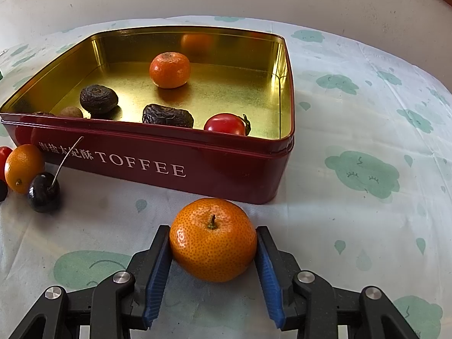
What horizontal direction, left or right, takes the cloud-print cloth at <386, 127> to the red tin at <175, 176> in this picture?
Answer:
left
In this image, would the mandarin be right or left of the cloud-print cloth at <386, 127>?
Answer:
left
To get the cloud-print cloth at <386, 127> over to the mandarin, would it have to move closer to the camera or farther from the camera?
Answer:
closer
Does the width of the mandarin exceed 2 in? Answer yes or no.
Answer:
no
